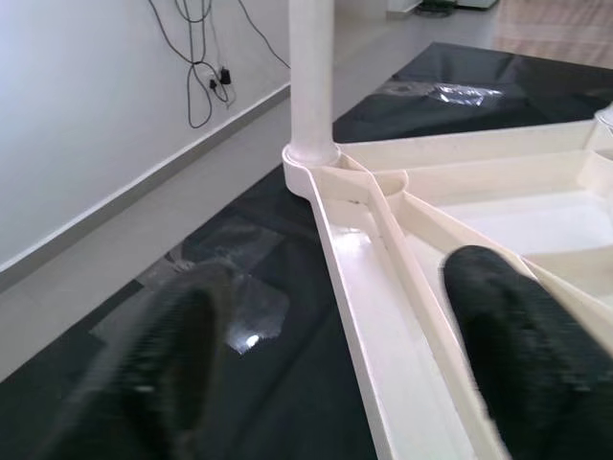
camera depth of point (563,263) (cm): 25.8
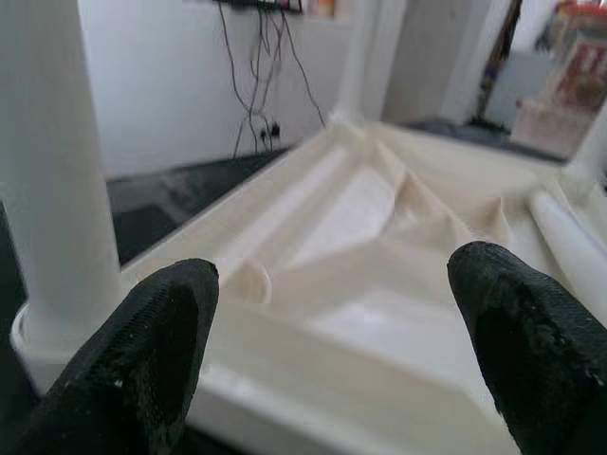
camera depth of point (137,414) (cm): 6.2
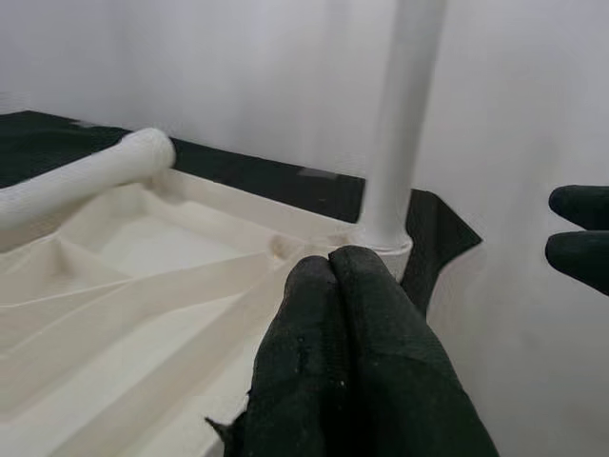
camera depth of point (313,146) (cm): 61.1
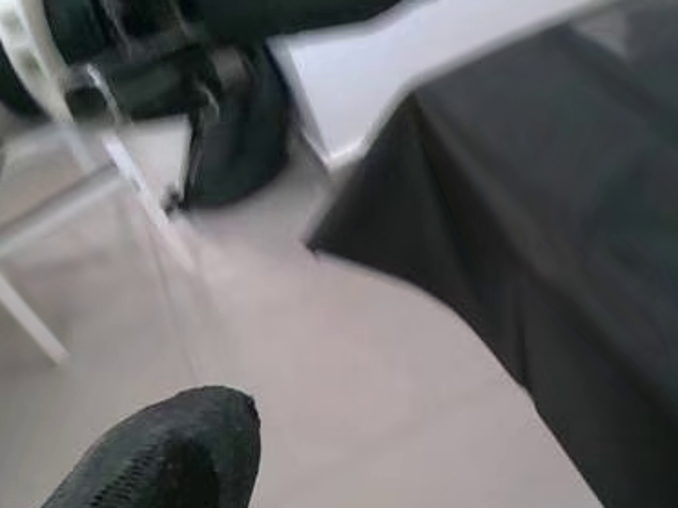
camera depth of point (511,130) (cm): 33.8
